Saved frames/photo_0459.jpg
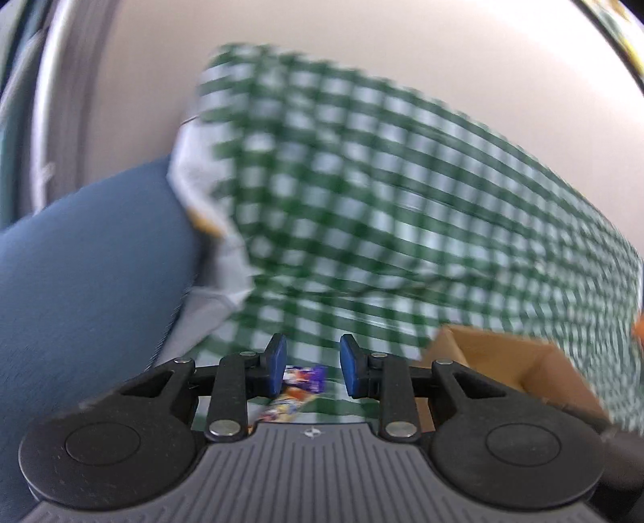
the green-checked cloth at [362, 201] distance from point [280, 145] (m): 0.16
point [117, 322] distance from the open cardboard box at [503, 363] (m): 0.50
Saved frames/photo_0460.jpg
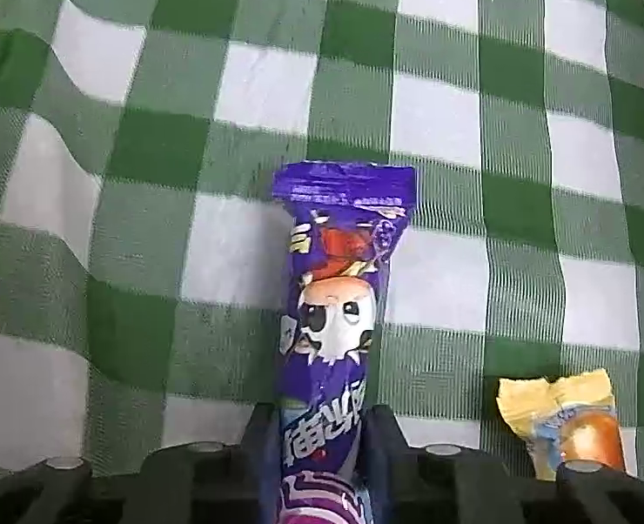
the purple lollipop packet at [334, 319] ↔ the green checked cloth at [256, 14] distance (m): 0.12
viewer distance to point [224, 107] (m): 0.20
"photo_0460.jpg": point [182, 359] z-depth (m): 0.17
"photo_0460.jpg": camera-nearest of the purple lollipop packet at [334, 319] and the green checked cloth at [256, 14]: purple lollipop packet
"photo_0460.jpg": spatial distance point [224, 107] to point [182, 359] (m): 0.08
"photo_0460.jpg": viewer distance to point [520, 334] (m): 0.20
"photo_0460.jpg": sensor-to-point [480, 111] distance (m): 0.22
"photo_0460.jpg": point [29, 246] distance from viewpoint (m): 0.15
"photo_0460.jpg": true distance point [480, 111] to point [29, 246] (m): 0.16
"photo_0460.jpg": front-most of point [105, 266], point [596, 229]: point [105, 266]
